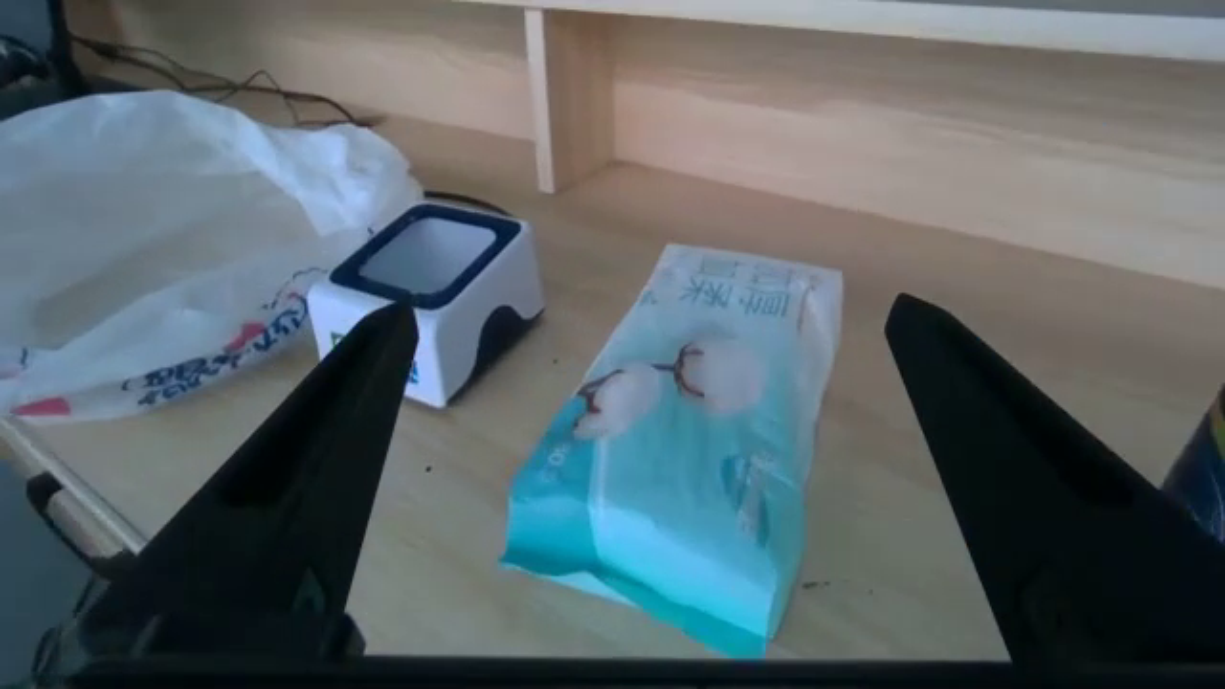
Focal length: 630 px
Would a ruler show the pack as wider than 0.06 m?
yes
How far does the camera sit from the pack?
0.245 m
